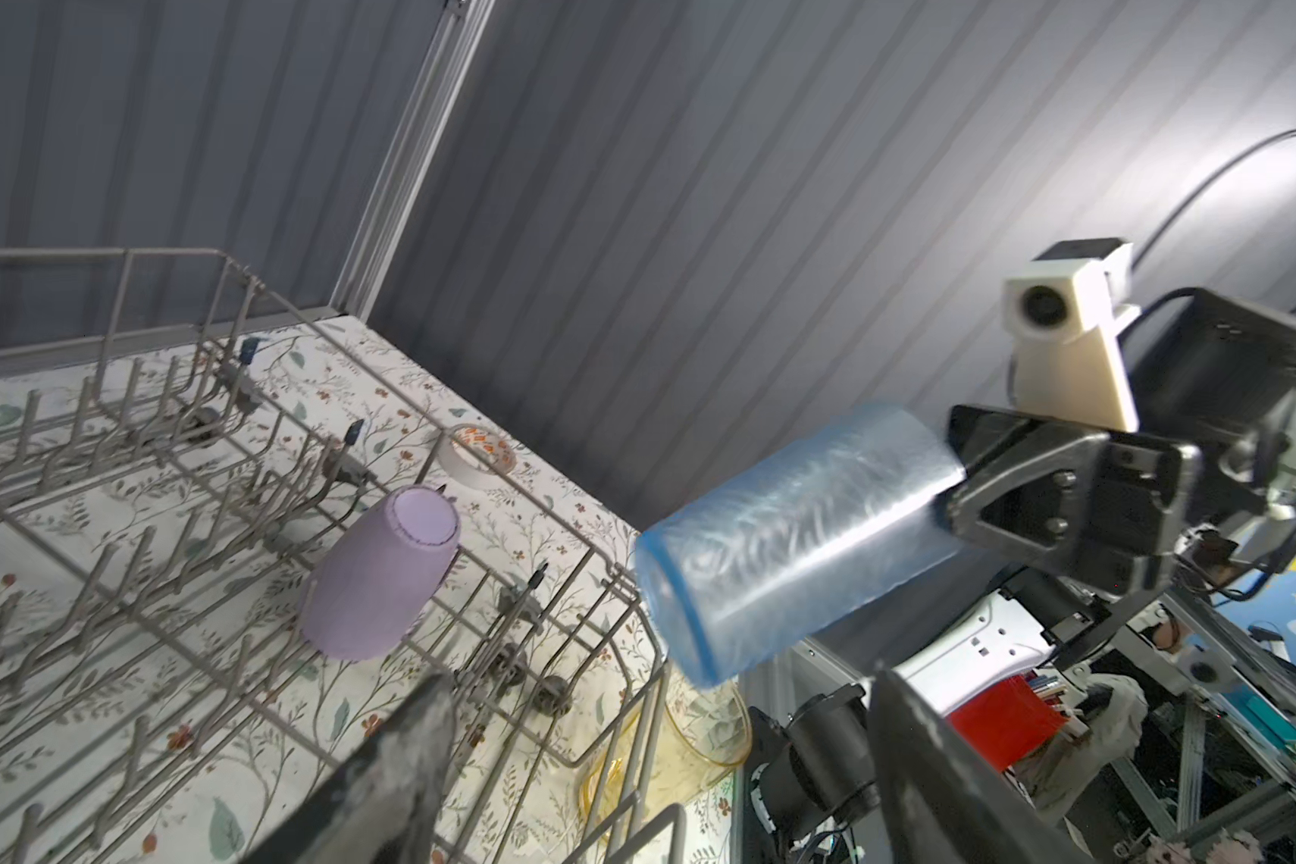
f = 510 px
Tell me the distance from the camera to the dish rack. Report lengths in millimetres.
about 351mm
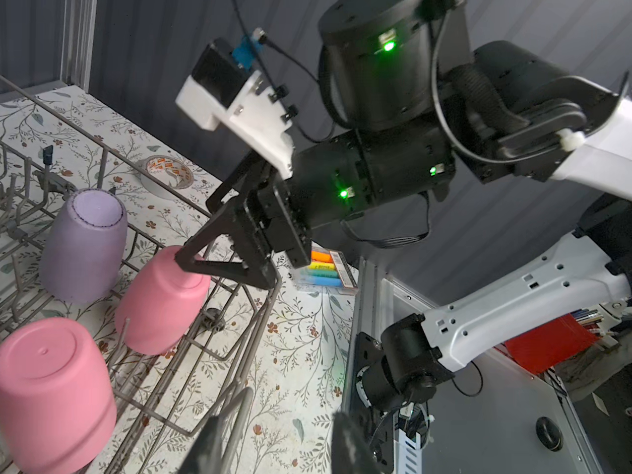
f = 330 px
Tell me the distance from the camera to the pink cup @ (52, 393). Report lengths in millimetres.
about 217mm
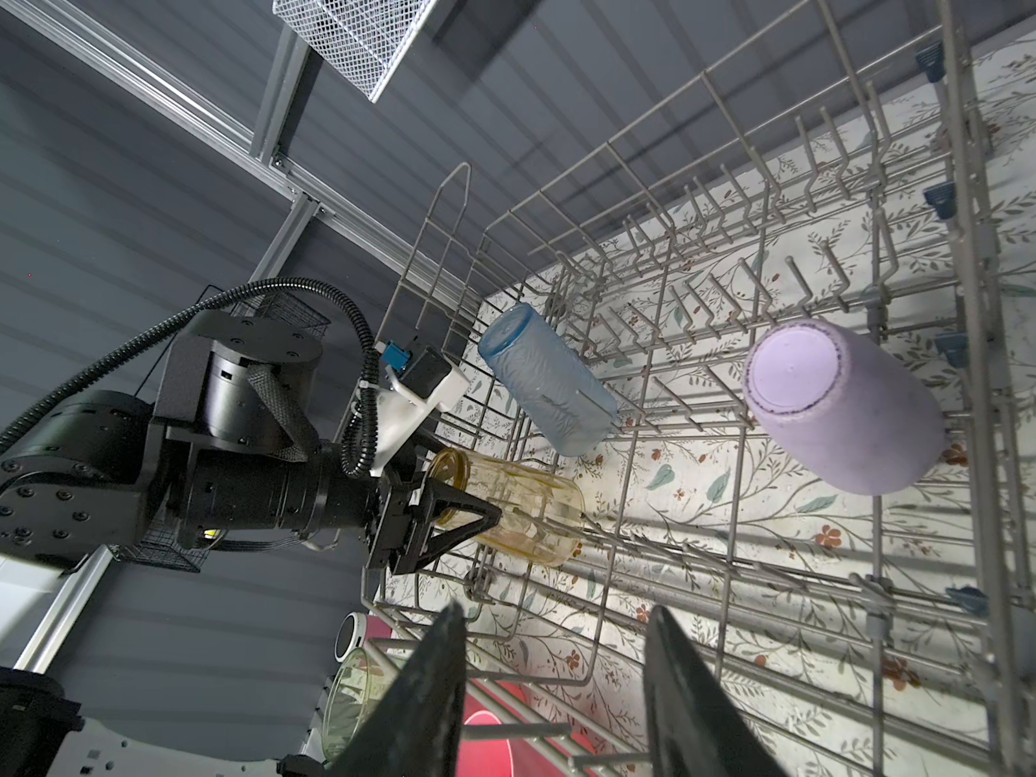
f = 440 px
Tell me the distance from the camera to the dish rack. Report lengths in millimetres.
about 518mm
